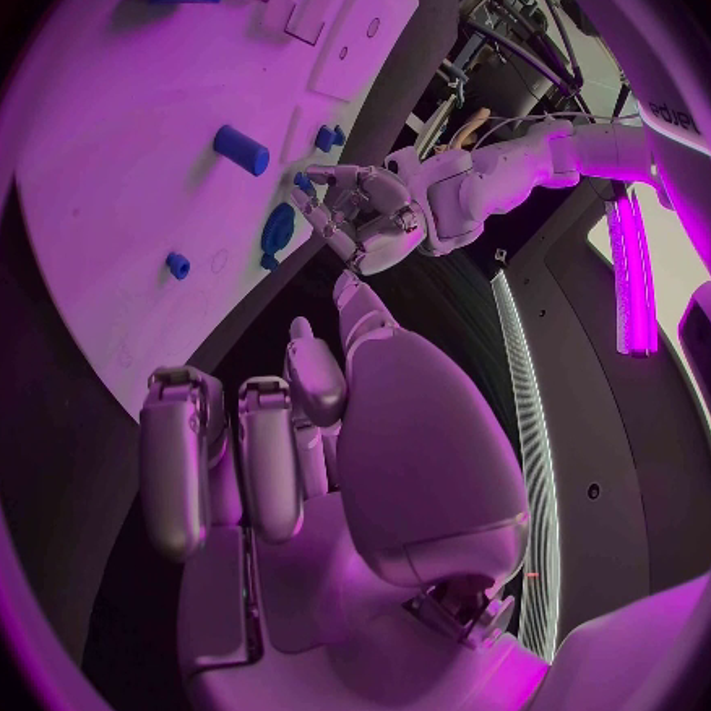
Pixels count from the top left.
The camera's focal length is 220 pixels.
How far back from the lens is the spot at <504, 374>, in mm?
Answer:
approx. 1964 mm
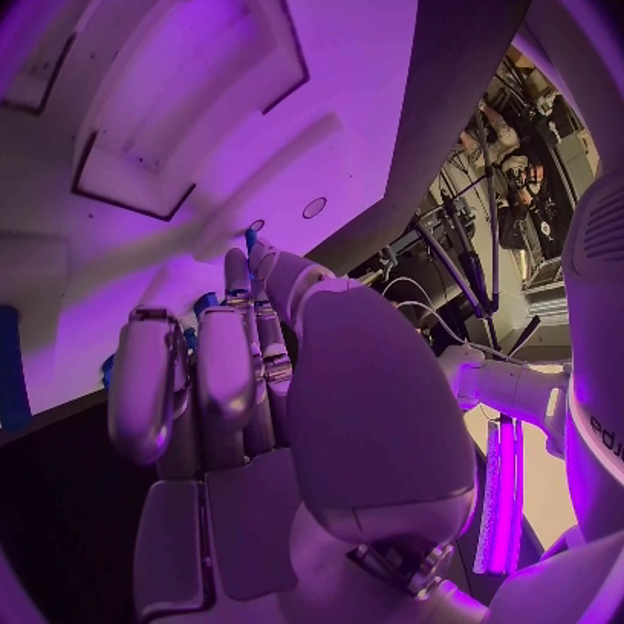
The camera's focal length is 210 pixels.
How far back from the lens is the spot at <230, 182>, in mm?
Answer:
approx. 94 mm
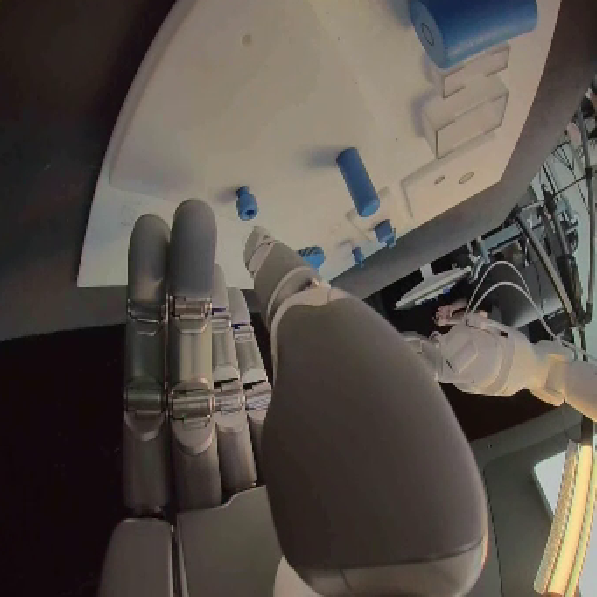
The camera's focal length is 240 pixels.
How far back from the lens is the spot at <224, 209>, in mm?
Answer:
approx. 162 mm
